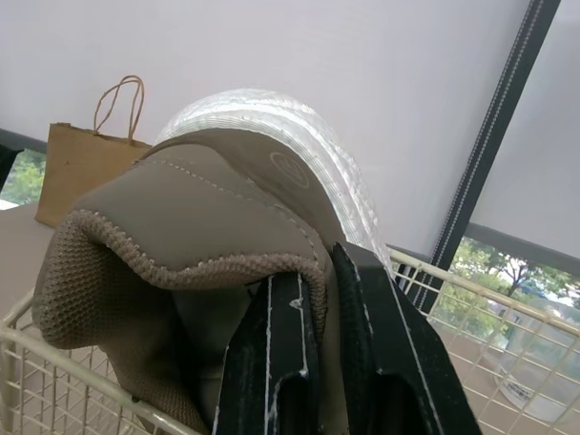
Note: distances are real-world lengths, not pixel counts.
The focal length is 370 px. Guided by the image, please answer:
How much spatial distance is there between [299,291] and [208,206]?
0.027m

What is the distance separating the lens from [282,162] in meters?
0.122

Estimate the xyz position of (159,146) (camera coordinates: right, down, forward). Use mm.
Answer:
(-44, -24, 125)

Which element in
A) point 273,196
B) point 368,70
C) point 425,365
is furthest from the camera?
point 368,70

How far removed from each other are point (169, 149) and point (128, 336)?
0.185 feet

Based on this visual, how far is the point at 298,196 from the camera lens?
0.115 meters

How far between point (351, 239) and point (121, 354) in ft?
0.258

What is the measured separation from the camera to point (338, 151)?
0.144 m

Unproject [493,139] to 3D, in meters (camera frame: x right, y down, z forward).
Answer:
(0.310, -0.119, 0.572)

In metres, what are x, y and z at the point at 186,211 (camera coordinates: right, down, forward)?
(-0.022, -0.001, 0.077)

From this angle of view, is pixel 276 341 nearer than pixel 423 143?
Yes

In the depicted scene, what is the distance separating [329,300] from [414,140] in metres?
0.582

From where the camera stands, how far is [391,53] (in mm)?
582

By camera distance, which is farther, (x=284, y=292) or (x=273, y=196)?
(x=273, y=196)

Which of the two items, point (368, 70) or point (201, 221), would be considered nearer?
point (201, 221)

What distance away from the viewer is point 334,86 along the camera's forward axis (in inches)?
24.16

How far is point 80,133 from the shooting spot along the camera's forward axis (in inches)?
20.06

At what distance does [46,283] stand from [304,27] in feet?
2.021

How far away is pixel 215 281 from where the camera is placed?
70 millimetres

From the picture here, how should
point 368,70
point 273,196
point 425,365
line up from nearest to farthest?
1. point 425,365
2. point 273,196
3. point 368,70

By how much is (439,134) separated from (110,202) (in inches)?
24.08

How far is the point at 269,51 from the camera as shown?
2.031ft

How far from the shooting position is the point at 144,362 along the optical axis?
0.335 feet
